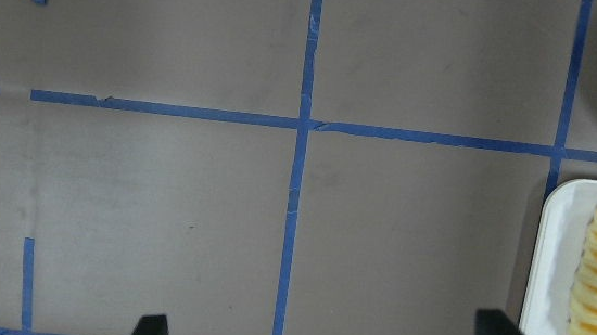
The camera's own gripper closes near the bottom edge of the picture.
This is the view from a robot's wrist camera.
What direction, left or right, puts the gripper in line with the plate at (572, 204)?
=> Right.
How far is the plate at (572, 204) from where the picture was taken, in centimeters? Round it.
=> 47 cm.
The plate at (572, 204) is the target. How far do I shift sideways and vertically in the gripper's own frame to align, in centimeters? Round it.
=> Right: 26 cm / down: 3 cm.
